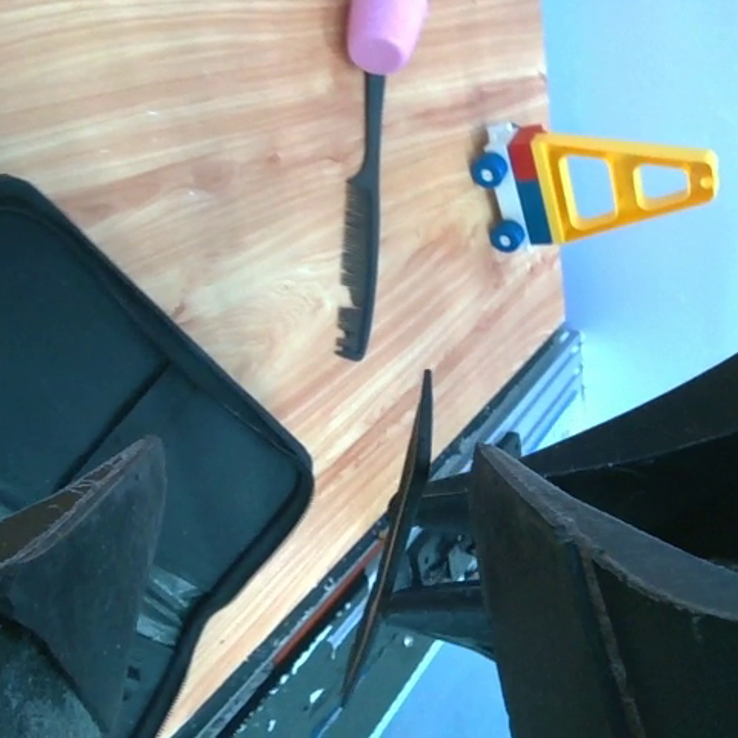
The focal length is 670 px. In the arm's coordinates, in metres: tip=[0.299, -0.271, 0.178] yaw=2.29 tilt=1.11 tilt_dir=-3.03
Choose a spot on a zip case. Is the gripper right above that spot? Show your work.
Zip case: pixel (3, 362)
Spot straight below the gripper: (10, 401)
Offset right in the image ≈ -0.003 m
Offset up in the image ≈ 0.015 m
Image right, in the arm's axes = (cos(yaw), sin(yaw)) = (cos(2.29), sin(2.29)) = (-0.659, 0.752)
Image up, in the arm's axes = (-sin(yaw), cos(yaw)) = (-0.752, -0.659)
Move = offset right × image right + offset up × image up = -0.003 × (-0.659, 0.752) + 0.015 × (-0.752, -0.659) = (-0.009, -0.012) m
Target = tip + move = (0.299, -0.271) + (-0.009, -0.012) = (0.290, -0.283) m
Length of the move = √((-0.009)² + (-0.012)²) = 0.015 m
Lined up (within 0.02 m)? 0.015 < 0.02, so yes
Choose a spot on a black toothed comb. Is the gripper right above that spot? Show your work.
Black toothed comb: pixel (360, 252)
Spot straight below the gripper: (10, 401)
Offset right in the image ≈ 0.240 m
Offset up in the image ≈ 0.080 m
Image right, in the arm's axes = (cos(yaw), sin(yaw)) = (cos(2.29), sin(2.29)) = (-0.659, 0.752)
Image up, in the arm's axes = (-sin(yaw), cos(yaw)) = (-0.752, -0.659)
Move = offset right × image right + offset up × image up = 0.240 × (-0.659, 0.752) + 0.080 × (-0.752, -0.659) = (-0.218, 0.128) m
Target = tip + move = (0.299, -0.271) + (-0.218, 0.128) = (0.081, -0.143) m
Length of the move = √((-0.218)² + 0.128²) = 0.253 m
Lined up (within 0.02 m)? 0.253 ≥ 0.02, so no
